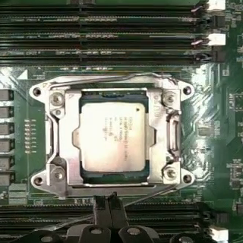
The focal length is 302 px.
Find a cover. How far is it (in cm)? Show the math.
Pixel: (64, 139)
Edges: (46, 138), (179, 133)
Apparent span = sqrt((179 - 46)**2 + (138 - 133)**2) = 133 px
Real span ~ 8.2 cm
Distance from the camera = focal length * real span / apparent span = 302 * 8.2 / 133 = 18.6 cm
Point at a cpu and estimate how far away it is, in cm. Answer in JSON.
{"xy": [112, 139], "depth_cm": 18.2}
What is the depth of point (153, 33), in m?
0.187
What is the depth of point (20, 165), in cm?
18.9
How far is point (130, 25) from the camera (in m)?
0.187
